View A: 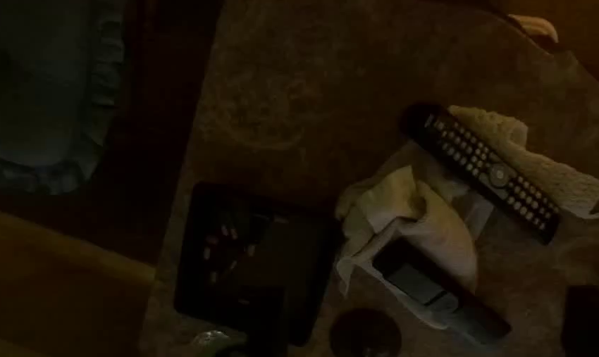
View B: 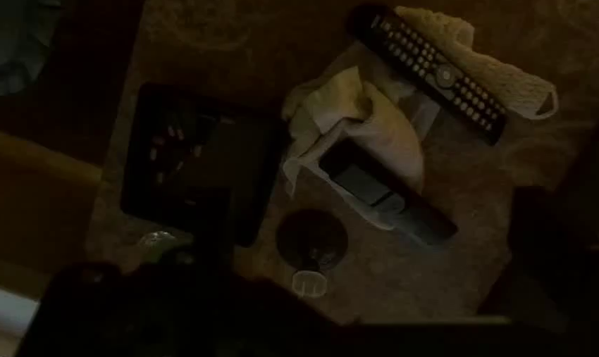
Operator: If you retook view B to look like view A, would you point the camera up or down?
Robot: up
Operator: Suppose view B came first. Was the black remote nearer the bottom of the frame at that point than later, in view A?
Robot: no
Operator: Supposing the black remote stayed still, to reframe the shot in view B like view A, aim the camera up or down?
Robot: up
